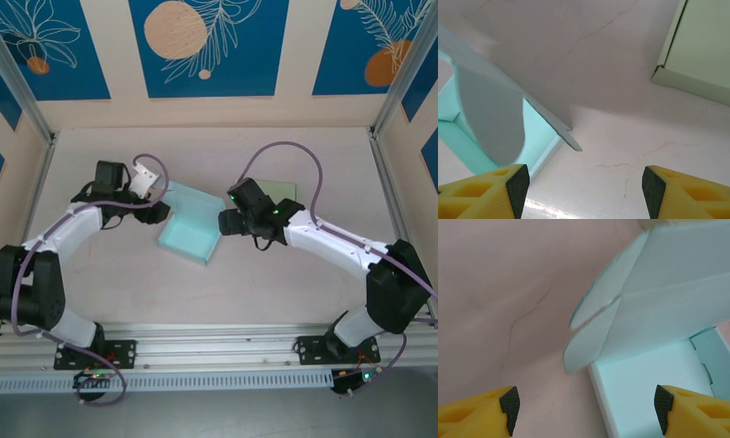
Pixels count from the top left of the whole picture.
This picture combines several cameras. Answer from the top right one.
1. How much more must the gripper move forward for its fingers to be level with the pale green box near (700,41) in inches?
4 inches.
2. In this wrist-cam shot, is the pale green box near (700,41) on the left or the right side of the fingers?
Right.
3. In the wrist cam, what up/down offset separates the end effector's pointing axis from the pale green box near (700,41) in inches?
2 inches up.
